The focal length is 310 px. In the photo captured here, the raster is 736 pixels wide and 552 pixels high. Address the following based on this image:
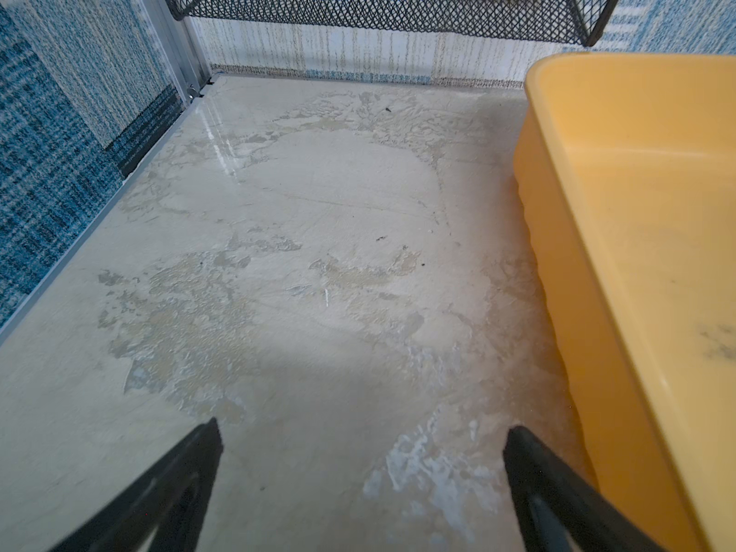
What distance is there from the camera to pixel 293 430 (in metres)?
0.15

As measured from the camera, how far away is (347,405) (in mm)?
161

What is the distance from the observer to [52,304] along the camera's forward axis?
7.66 inches

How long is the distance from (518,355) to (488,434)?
45mm

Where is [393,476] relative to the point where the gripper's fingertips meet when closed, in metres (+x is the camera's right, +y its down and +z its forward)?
(0.012, 0.038, 0.047)

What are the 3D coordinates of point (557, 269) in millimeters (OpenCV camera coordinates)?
(98, -3, 160)

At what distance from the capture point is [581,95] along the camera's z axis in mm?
228

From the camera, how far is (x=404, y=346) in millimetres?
177

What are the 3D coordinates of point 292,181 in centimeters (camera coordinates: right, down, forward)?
(-6.3, -7.4, 25.5)

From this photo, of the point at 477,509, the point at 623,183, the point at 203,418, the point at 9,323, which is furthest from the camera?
the point at 623,183

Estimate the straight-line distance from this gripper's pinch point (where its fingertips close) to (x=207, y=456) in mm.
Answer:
46

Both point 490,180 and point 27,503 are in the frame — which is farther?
point 490,180

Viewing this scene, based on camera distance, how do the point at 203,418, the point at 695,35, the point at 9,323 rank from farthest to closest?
the point at 695,35 > the point at 9,323 > the point at 203,418

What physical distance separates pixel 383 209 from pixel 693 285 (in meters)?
0.20

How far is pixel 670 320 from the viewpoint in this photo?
0.18 meters

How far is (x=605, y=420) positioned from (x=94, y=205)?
41.5cm

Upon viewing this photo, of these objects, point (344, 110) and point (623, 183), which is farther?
point (344, 110)

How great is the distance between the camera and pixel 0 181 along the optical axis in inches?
8.80

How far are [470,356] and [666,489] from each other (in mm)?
90

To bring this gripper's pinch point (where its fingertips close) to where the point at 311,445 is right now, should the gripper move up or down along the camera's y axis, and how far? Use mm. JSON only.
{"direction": "down", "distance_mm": 28}

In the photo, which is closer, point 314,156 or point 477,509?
point 477,509

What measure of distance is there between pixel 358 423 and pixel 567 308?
116 millimetres

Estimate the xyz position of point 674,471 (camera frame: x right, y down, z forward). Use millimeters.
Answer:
(83, 49, 85)

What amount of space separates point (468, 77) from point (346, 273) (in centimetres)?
29.2

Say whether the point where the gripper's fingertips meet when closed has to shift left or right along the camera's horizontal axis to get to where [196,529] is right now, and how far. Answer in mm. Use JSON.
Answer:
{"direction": "left", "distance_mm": 46}

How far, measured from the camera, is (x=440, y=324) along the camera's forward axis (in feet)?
0.60

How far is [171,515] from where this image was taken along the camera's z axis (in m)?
0.08
